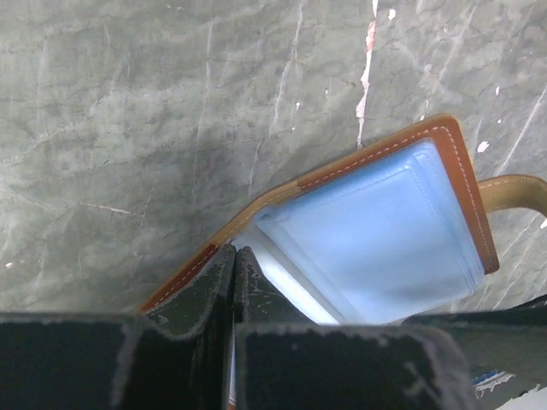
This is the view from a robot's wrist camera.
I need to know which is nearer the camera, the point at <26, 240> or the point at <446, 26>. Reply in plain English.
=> It looks like the point at <26, 240> is nearer.
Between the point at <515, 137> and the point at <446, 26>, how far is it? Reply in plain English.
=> That's roughly 8.8 cm.
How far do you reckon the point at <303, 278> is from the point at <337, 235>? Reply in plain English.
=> My estimate is 2.7 cm.
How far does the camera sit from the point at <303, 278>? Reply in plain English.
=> It's about 16.5 cm away.
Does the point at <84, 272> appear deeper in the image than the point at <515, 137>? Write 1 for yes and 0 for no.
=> 0
